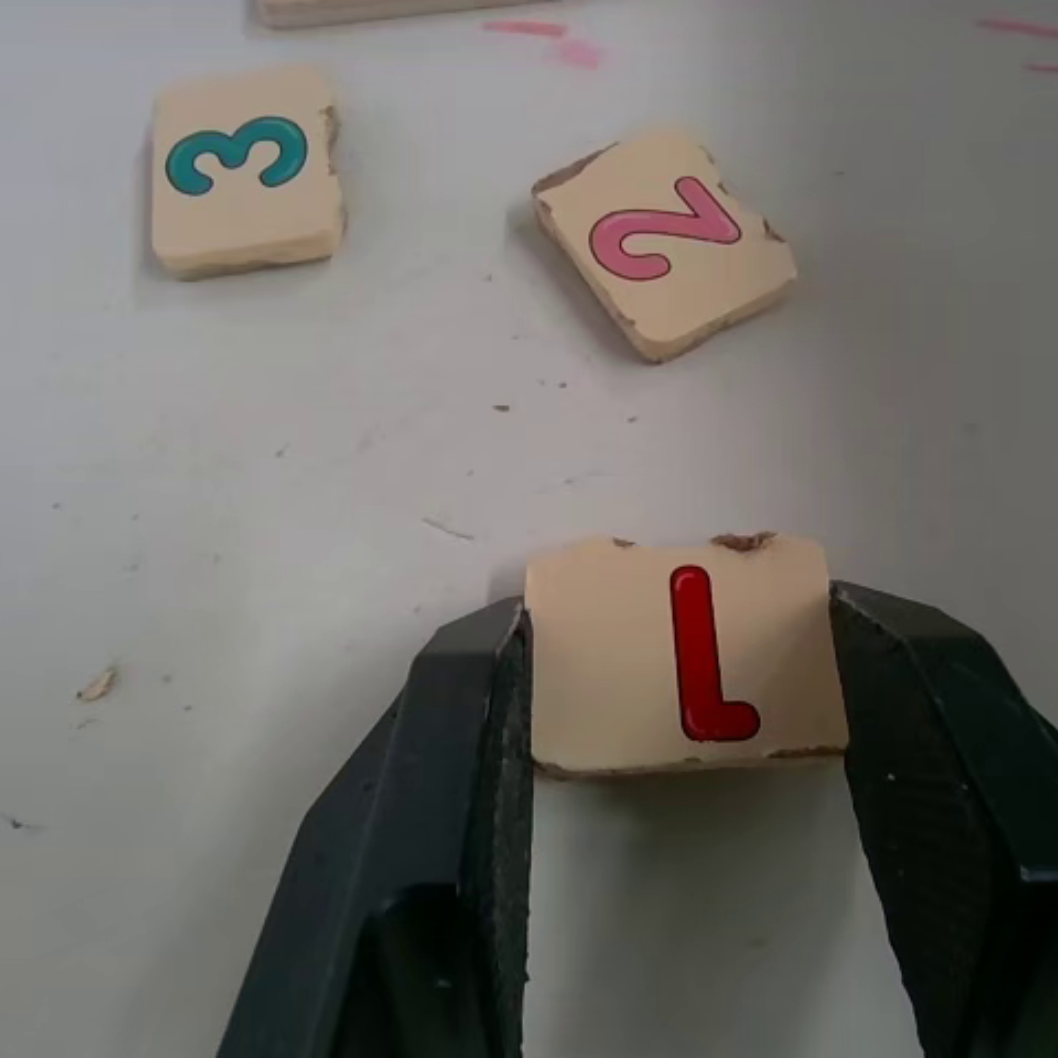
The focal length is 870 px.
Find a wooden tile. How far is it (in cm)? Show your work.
Pixel: (677, 655)
Opposite edges: (679, 547), (691, 767)
Apparent size = √((691 - 679)² + (767 - 547)²) = 220 px
True size ≈ 2.5 cm
Distance = focal length · true size / apparent size = 870 · 2.5 / 220 = 9.9 cm
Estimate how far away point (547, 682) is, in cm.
9.4
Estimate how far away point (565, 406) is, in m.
0.117
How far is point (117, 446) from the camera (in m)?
0.112
